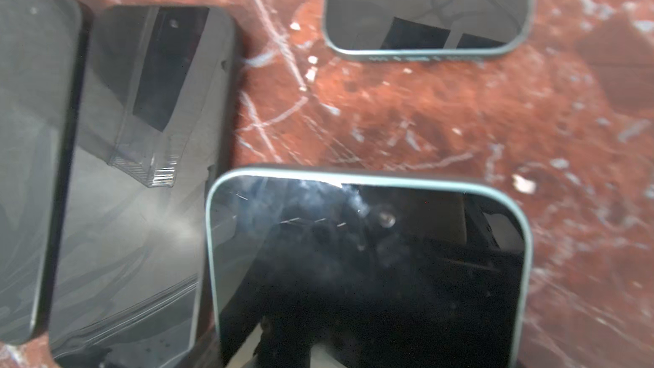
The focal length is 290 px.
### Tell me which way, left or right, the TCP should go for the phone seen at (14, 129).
left

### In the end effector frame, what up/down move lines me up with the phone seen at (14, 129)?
up: 4.0 centimetres

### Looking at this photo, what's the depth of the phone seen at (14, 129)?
approximately 13.4 centimetres

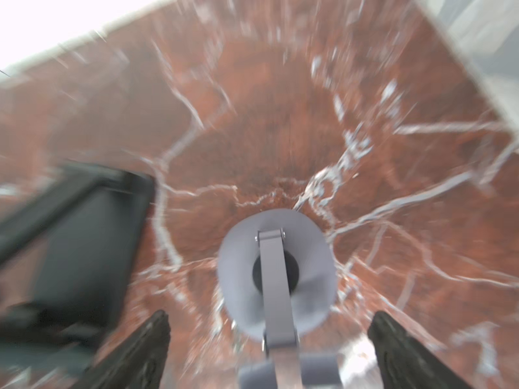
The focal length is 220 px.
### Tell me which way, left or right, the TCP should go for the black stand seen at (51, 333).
left

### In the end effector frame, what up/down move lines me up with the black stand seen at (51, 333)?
down: 5.4 centimetres

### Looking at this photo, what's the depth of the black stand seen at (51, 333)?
approximately 14.5 centimetres

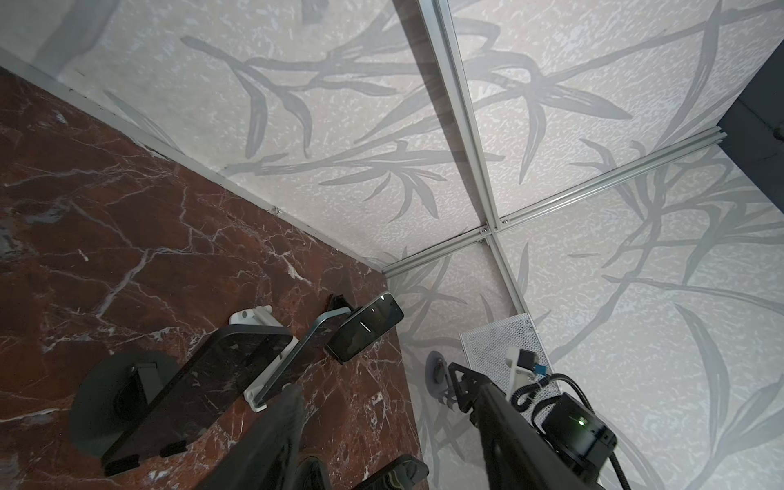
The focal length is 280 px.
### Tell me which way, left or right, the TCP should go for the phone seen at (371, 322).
left

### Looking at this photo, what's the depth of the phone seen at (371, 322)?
approximately 51.7 centimetres

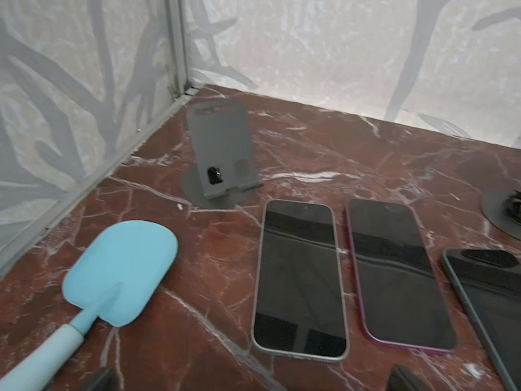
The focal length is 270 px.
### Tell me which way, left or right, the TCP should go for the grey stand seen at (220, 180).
left

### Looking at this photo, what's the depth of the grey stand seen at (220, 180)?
approximately 27.4 centimetres

